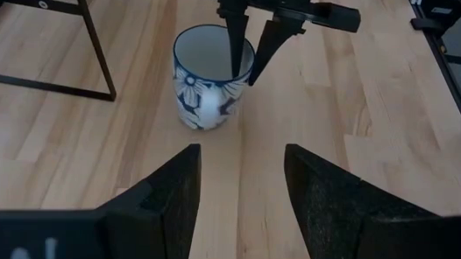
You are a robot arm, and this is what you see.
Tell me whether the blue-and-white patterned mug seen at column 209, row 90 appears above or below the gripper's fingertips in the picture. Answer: Above.
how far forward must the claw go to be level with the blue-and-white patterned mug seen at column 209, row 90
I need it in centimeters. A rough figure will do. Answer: 17
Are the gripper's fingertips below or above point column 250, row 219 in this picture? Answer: Above.
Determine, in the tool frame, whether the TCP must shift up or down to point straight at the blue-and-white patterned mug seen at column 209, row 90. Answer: down
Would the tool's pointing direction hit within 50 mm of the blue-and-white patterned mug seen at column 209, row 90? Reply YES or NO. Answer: YES.
